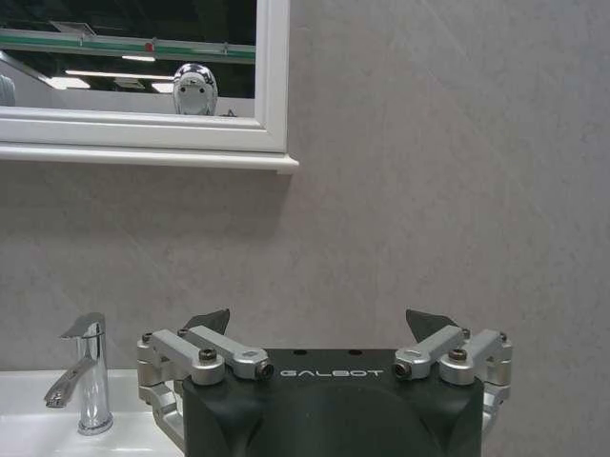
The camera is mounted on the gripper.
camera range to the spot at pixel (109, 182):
637 mm
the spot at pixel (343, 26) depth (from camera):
638 mm
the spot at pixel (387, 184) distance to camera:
672 mm
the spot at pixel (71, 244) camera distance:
643 mm
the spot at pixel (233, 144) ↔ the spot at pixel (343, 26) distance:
303 mm
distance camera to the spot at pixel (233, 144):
540 mm
